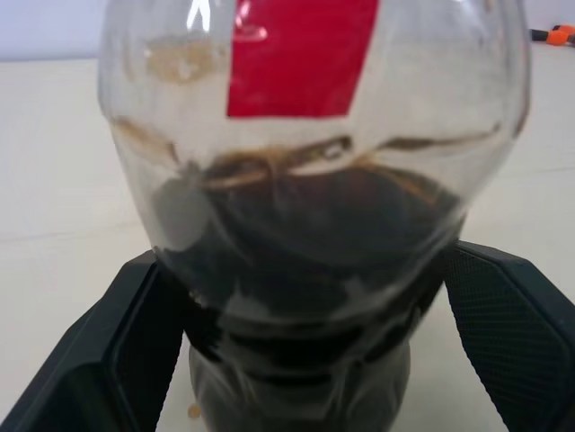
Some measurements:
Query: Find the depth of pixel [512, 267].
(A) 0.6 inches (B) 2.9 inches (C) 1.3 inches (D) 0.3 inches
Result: (B)
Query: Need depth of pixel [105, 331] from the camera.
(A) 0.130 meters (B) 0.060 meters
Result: (B)
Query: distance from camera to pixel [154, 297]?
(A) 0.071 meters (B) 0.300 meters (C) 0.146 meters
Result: (A)
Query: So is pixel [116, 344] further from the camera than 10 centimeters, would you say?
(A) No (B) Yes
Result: (A)
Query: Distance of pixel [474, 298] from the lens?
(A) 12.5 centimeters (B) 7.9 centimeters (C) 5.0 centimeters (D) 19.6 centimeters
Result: (B)
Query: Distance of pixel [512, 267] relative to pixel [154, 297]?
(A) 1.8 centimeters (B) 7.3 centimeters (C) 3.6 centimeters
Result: (B)
